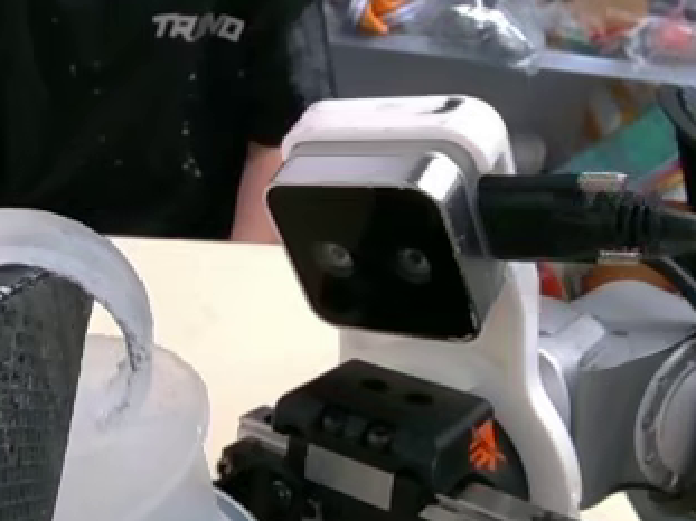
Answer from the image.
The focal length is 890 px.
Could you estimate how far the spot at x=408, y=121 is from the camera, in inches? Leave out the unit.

6.6

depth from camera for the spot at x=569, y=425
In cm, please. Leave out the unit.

21.3

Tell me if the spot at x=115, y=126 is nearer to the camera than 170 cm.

Yes.

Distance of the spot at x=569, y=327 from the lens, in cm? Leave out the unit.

24.5

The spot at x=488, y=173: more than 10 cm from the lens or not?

Yes.

